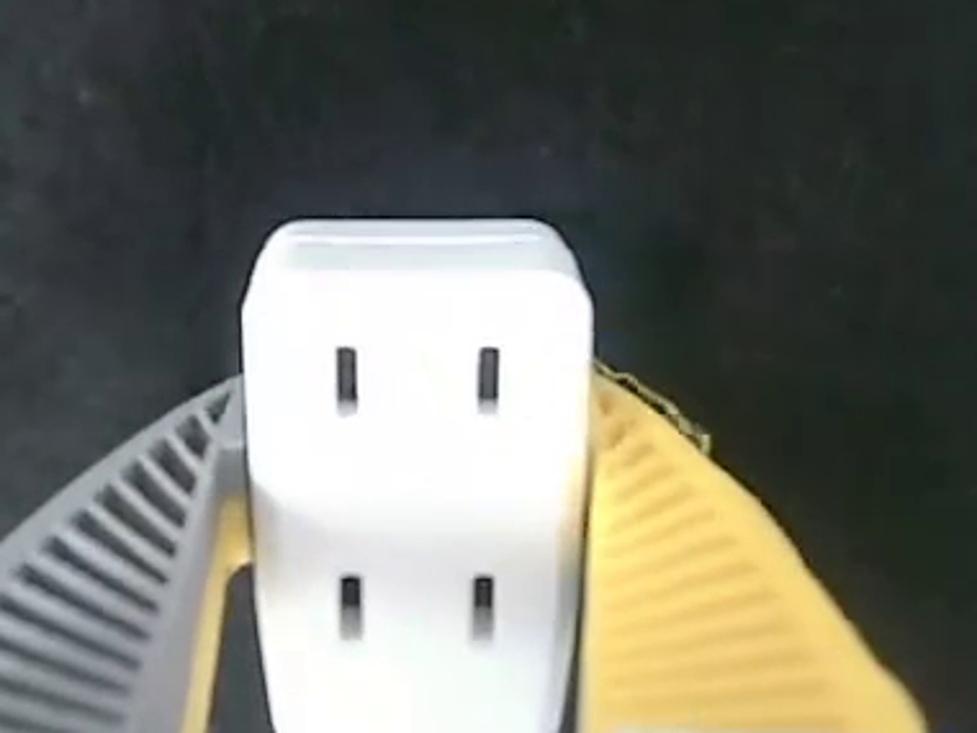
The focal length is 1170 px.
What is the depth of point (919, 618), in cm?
13.4
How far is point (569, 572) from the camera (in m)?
0.110
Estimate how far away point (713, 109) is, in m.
0.119
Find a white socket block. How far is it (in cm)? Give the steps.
Position in the image: (417, 353)
Edges: (253, 502), (584, 502)
Apparent span = 584 - 253 = 331 px
Actual span ≈ 3.1 cm
Distance from the camera = focal length × actual span / apparent span = 1170 × 3.1 / 331 = 11.0 cm
